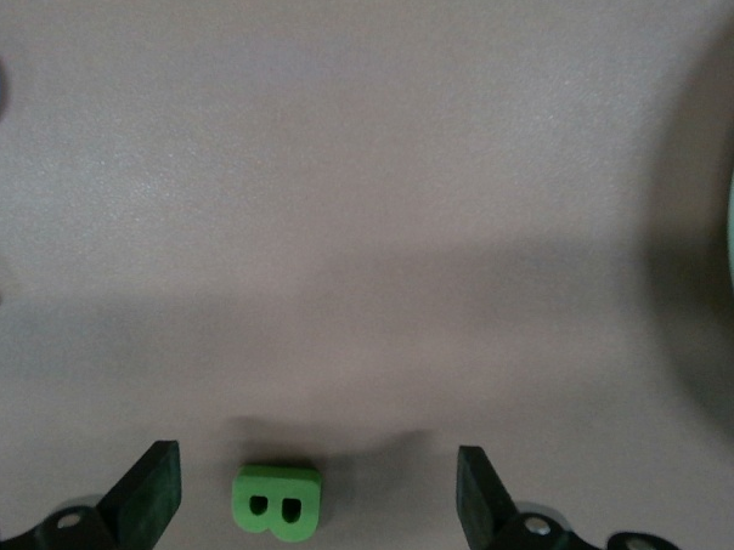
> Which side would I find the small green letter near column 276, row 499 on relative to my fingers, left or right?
Left.
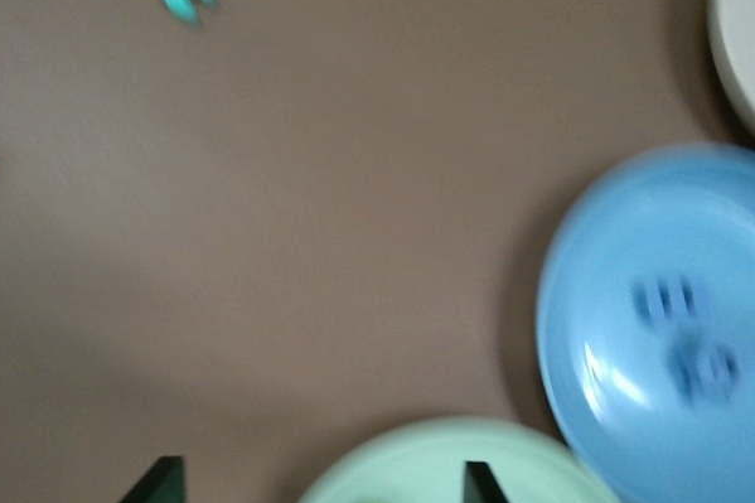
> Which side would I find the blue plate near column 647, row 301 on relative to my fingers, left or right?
Right.
